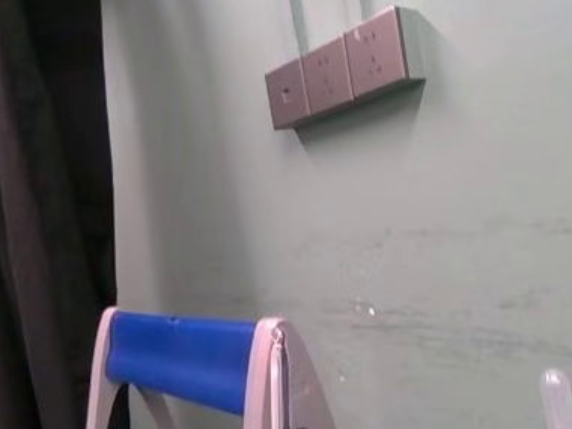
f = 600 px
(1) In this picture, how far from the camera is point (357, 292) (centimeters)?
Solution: Point (357, 292) sits about 87.3 cm away.
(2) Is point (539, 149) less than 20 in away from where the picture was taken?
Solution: Nope
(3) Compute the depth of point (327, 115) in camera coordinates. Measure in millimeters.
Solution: Depth: 855 mm.
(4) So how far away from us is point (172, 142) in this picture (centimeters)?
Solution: Estimated at 124.1 cm.
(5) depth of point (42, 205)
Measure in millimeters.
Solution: It's about 967 mm away.
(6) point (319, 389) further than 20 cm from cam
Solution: Yep
